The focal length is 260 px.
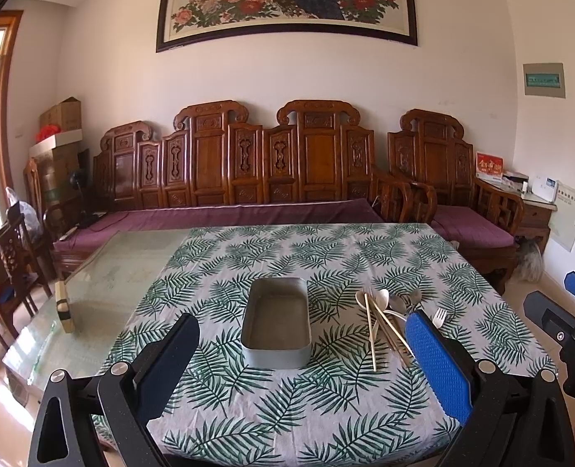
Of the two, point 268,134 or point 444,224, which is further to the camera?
point 268,134

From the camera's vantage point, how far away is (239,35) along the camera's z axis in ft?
4.192

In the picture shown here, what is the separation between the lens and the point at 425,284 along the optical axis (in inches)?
23.48

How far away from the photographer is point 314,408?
12.81 inches

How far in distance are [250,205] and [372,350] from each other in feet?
4.050

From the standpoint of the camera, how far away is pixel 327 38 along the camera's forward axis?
128.6 cm

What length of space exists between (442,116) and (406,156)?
1.417 ft

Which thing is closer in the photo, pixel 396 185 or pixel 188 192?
pixel 396 185

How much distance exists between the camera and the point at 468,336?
0.411 meters

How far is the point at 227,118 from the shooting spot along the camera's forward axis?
1.485 meters

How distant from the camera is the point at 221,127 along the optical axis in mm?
1503

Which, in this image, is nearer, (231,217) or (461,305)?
(461,305)

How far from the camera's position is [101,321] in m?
0.486

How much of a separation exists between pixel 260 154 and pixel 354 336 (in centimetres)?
131.5

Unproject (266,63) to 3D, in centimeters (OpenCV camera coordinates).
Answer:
(-15.0, -109.5, 137.5)

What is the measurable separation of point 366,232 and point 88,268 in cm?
101.8

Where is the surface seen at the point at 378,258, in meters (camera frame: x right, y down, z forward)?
(0.273, 0.074, 0.727)

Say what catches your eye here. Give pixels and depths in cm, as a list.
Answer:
- leaf-print tablecloth (303, 429): 29.2 cm
